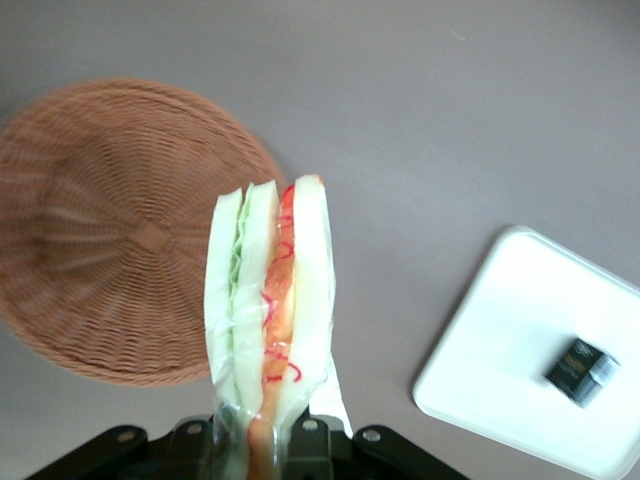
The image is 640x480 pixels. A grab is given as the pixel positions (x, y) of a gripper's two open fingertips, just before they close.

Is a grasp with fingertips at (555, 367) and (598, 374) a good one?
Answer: Yes

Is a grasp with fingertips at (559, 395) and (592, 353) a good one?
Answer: No

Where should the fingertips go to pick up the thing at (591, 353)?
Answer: [[558, 398], [597, 341]]

